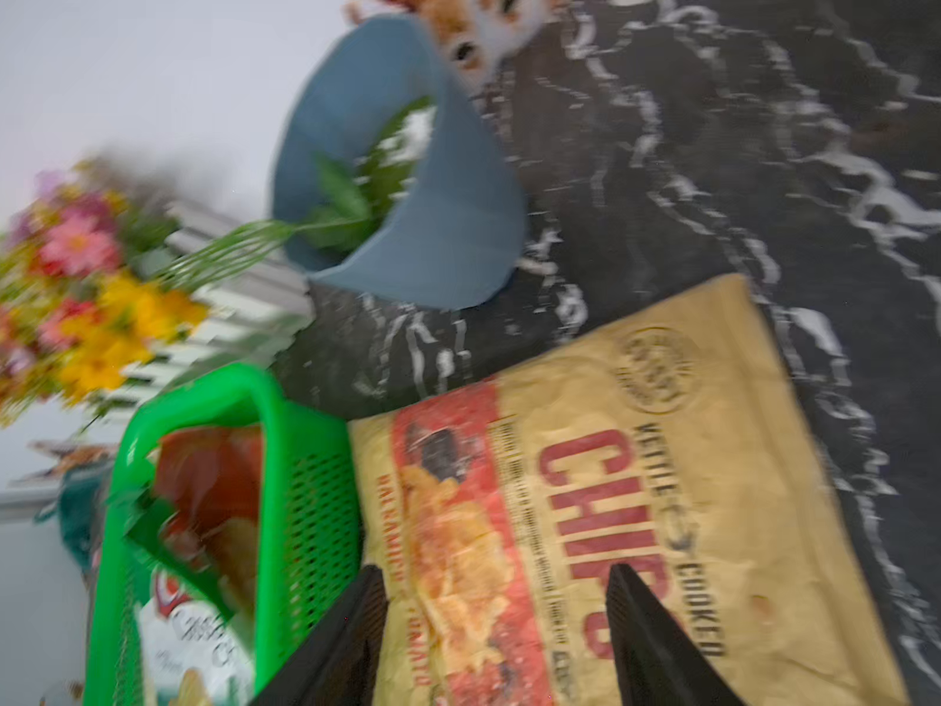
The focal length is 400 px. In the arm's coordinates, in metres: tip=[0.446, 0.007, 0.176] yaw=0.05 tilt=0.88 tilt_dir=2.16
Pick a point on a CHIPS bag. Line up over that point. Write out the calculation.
CHIPS bag: at (651, 488)
Spot straight below the gripper: (639, 521)
Gap right in the picture ~ 0.008 m
Gap up in the picture ~ 0.017 m
Picture right, in the arm's axes = (cos(yaw), sin(yaw)) = (cos(0.05), sin(0.05)) = (0.999, 0.050)
Picture up, in the arm's axes = (-sin(yaw), cos(yaw)) = (-0.050, 0.999)
Move = gap right * picture right + gap up * picture up = 0.008 * (0.999, 0.050) + 0.017 * (-0.050, 0.999) = (0.007, 0.017) m
Goal = tip + move = (0.446, 0.007) + (0.007, 0.017) = (0.453, 0.024) m
Distance to move = sqrt(0.007**2 + 0.017**2) = 0.018 m
Lined up before moving (within 0.02 m)? 0.018 < 0.02, so yes
